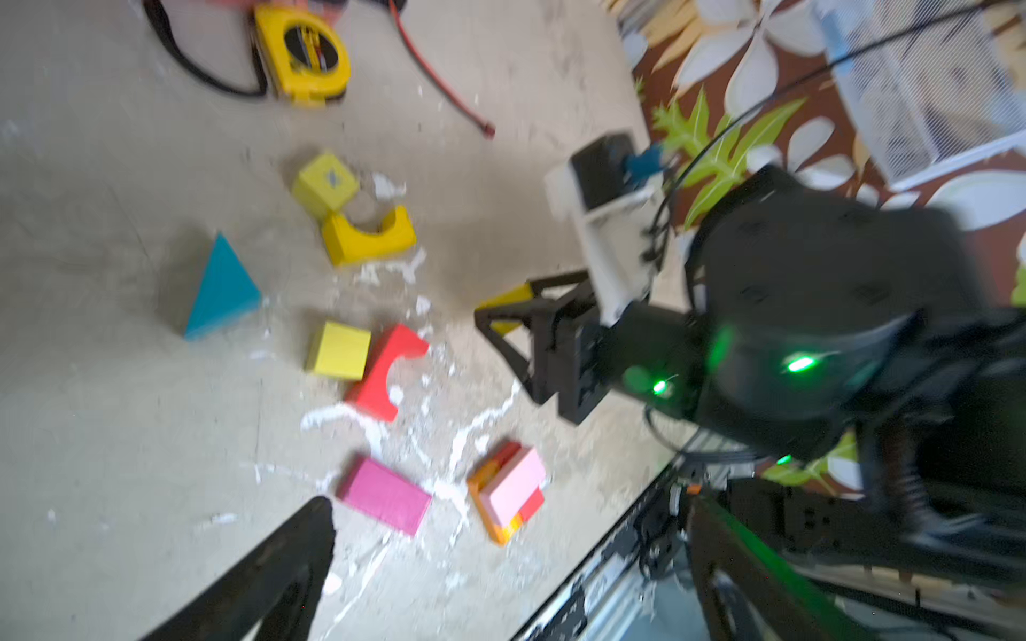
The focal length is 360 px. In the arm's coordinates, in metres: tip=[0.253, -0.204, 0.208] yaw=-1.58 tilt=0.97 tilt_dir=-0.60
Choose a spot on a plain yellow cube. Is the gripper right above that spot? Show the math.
Plain yellow cube: pixel (340, 345)
Going straight down, the gripper lands at: (318, 470)
Error right in the picture ≈ -0.005 m (measured in the arm's xy plane; from this camera angle, the point appears right of the landing spot)
Error up in the picture ≈ 0.073 m
Picture right, in the arm's axes = (cos(yaw), sin(yaw)) = (cos(-1.58), sin(-1.58)) = (-0.009, -1.000)
Picture up, in the arm's axes = (-sin(yaw), cos(yaw)) = (1.000, -0.009)
Move = error right * picture right + error up * picture up = -0.005 * (-0.009, -1.000) + 0.073 * (1.000, -0.009) = (0.073, 0.004) m
Target = tip + move = (0.253, -0.204) + (0.073, 0.004) = (0.326, -0.200) m
Distance to move = sqrt(0.073^2 + 0.004^2) = 0.073 m
Lined up (within 0.02 m)? 0.073 >= 0.02, so no
